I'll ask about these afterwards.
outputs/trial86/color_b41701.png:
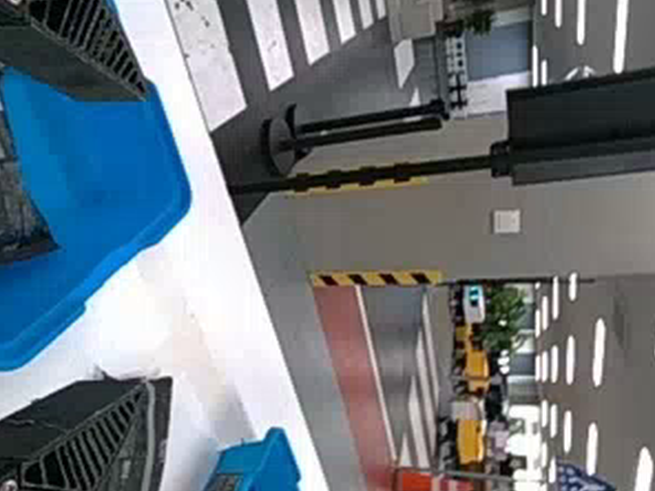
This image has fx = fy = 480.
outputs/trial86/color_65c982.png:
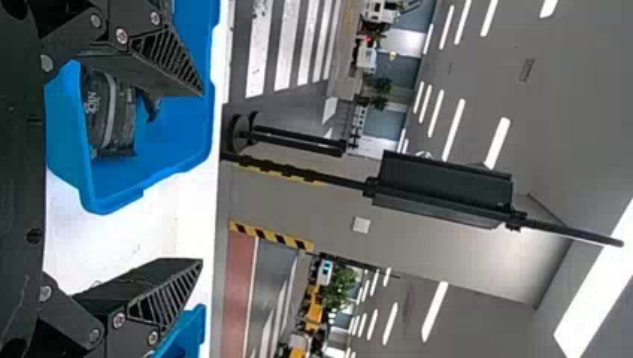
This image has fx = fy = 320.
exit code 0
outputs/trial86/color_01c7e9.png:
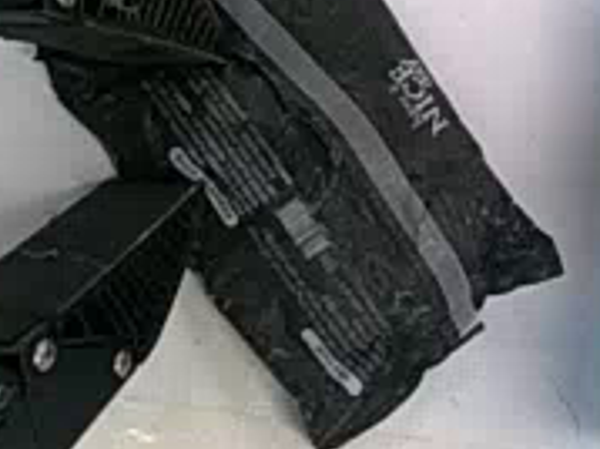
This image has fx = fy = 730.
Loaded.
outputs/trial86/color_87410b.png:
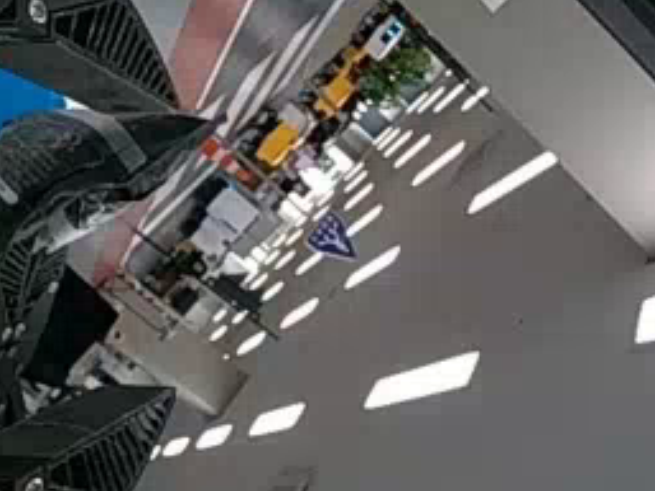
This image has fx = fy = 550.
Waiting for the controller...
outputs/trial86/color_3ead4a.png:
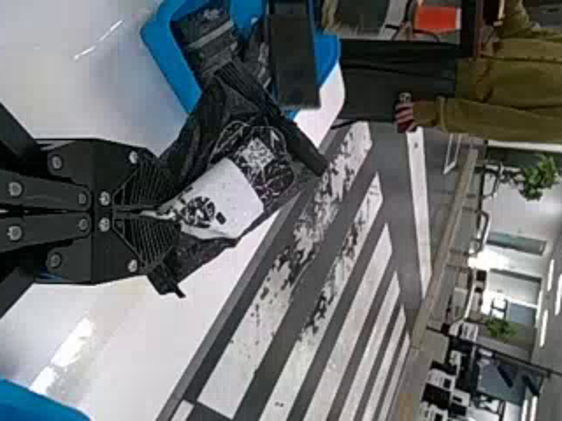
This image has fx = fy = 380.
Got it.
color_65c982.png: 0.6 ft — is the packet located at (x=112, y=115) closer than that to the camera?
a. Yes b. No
b
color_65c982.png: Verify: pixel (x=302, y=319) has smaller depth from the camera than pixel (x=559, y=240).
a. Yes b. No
b
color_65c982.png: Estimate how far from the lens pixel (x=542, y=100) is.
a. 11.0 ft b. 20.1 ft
a
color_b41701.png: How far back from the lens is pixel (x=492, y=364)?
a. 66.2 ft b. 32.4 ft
b
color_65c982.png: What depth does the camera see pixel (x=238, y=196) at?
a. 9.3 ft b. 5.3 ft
a
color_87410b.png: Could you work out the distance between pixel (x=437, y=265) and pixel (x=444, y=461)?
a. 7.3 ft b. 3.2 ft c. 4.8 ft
a
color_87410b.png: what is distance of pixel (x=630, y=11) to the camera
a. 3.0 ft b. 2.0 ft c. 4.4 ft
c
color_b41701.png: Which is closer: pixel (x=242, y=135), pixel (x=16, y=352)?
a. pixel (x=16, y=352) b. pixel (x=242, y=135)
a
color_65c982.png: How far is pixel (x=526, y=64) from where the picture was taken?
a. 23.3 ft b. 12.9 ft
b
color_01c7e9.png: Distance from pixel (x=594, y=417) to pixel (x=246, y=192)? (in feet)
0.5 ft
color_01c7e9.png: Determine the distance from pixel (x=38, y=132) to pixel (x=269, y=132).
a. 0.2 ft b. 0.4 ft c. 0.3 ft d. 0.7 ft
a
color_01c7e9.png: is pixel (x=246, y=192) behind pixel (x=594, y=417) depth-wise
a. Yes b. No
b
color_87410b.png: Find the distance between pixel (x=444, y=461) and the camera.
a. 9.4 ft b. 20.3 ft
a
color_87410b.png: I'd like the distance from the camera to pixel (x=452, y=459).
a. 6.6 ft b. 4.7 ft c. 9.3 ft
c
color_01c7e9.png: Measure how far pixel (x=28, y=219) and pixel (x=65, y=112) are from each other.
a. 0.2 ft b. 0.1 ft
b
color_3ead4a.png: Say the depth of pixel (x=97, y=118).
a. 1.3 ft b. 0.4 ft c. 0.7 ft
a
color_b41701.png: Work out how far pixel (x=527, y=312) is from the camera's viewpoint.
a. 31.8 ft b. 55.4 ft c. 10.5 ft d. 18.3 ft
a
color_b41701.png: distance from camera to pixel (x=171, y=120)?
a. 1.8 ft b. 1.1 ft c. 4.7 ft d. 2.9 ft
a
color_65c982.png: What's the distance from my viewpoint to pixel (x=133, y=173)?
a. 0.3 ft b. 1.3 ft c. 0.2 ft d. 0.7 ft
b
